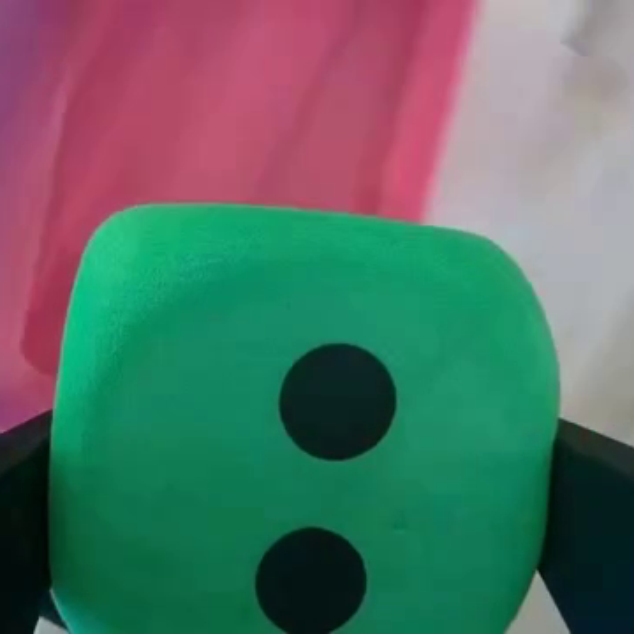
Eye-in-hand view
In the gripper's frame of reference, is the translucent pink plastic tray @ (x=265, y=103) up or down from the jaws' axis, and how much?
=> The gripper's vertical error to the translucent pink plastic tray @ (x=265, y=103), expressed in its own frame, is 2.4 in up.
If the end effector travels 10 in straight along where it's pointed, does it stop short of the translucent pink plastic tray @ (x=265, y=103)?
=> no
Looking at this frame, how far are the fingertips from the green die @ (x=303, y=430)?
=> From the end effector fingertips to the green die @ (x=303, y=430) it is 1.2 in.
